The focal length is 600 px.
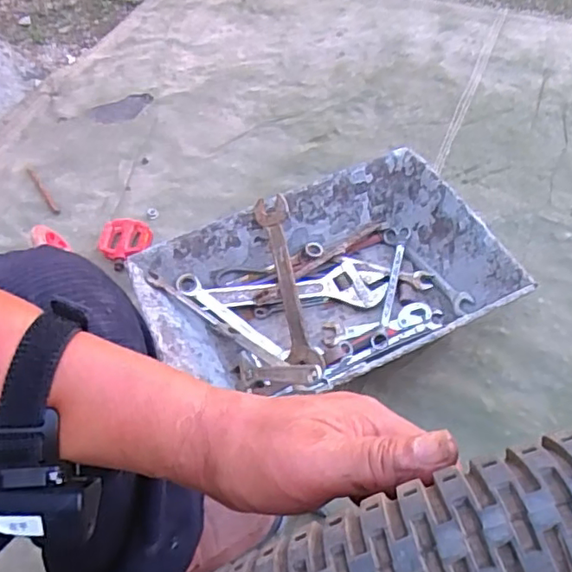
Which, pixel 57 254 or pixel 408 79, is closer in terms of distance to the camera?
pixel 57 254

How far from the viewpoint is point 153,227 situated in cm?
104.8

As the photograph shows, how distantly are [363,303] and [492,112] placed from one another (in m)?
0.489

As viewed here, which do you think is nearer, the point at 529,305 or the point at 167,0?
the point at 529,305

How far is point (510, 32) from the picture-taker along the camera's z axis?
1.207 meters

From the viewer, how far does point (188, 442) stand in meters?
0.282

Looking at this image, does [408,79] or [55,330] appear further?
[408,79]

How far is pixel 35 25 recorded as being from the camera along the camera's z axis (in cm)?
155.2

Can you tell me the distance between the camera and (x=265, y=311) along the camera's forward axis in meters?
0.899

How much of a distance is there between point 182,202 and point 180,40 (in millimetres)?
490

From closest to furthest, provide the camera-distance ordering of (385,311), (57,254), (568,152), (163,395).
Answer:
(163,395) → (57,254) → (385,311) → (568,152)

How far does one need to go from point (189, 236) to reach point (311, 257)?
0.188m

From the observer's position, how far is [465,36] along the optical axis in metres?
1.208

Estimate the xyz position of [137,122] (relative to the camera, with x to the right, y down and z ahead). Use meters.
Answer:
(-0.305, -0.335, 1.221)

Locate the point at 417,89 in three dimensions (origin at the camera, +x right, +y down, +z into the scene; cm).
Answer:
(25.6, -38.2, 115.3)

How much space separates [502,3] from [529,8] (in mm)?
57

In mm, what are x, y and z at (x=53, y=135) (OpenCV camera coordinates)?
(-470, -304, 1207)

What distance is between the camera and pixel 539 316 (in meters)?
0.849

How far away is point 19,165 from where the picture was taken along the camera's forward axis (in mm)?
1174

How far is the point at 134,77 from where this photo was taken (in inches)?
51.21

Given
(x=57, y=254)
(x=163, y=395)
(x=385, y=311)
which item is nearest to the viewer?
(x=163, y=395)

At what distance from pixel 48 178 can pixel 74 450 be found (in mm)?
954

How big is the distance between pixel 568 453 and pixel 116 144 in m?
1.116
